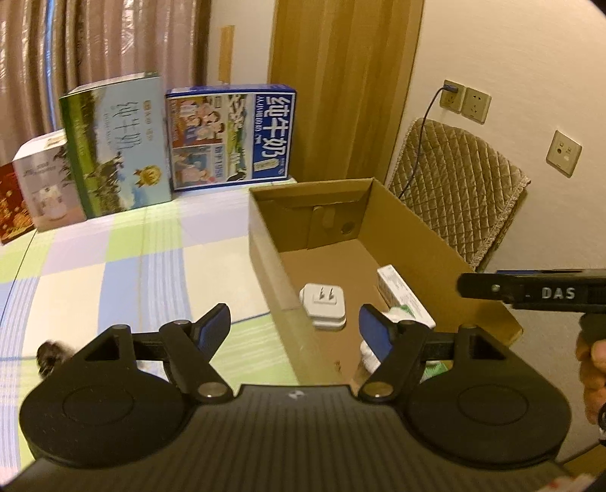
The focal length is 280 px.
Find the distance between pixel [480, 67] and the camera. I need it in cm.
55.4 centimetres
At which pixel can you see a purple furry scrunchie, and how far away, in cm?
I can't tell, because I don't see any purple furry scrunchie.
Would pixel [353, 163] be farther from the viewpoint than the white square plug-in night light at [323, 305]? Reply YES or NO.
YES
